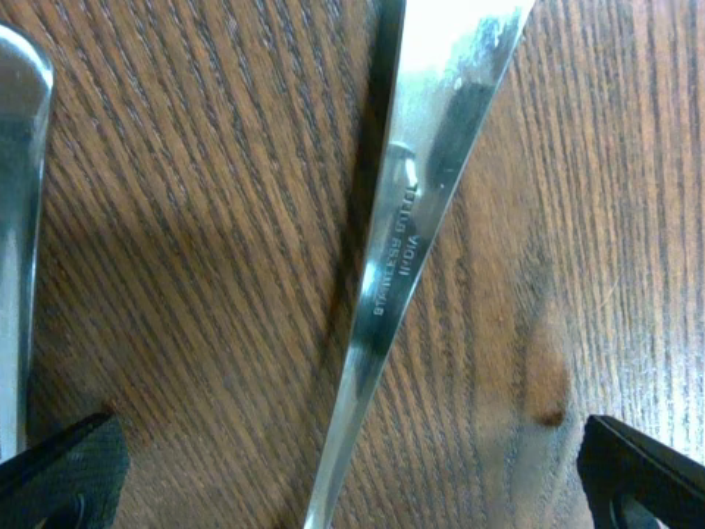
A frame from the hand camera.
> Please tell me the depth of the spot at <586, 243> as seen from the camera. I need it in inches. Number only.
3.4
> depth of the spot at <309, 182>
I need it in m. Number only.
0.078
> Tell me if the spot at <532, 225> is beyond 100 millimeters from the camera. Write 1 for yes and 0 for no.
0
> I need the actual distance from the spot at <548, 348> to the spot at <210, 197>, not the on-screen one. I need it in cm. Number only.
6.9
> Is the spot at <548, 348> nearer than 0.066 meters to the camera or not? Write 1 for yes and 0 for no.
0
